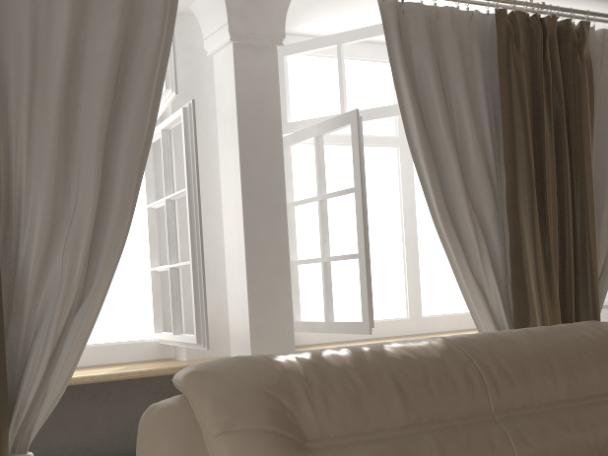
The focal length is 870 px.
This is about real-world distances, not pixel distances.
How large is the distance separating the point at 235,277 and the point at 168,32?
3.43 ft

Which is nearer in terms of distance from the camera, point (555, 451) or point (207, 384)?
point (207, 384)

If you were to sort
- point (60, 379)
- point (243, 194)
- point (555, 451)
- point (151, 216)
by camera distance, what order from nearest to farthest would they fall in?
point (555, 451)
point (60, 379)
point (243, 194)
point (151, 216)

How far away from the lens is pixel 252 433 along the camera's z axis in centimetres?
220

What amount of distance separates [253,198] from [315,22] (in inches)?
40.3

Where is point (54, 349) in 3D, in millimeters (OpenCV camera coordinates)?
(-797, 388, 2789)

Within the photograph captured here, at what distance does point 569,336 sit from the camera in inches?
116

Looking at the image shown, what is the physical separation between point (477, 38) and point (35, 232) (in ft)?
6.57

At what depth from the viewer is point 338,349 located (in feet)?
8.61

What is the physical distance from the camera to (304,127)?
4.09 meters

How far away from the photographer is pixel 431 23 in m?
3.61

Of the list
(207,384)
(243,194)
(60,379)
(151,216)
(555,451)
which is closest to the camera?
(207,384)

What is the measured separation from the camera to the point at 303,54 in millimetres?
4283

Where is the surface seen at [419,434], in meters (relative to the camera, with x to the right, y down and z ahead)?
(0.33, 0.59, 2.44)

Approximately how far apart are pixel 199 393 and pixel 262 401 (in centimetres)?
17

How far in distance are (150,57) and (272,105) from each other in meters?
0.74

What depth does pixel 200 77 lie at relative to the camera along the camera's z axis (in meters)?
3.88

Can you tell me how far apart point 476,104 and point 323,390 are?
175 cm

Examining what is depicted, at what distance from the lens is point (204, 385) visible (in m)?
2.34

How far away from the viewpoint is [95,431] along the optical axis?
352 centimetres

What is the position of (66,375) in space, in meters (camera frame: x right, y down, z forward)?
(-0.76, 0.47, 2.78)

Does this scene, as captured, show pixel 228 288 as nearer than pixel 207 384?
No

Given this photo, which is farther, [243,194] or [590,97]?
[590,97]
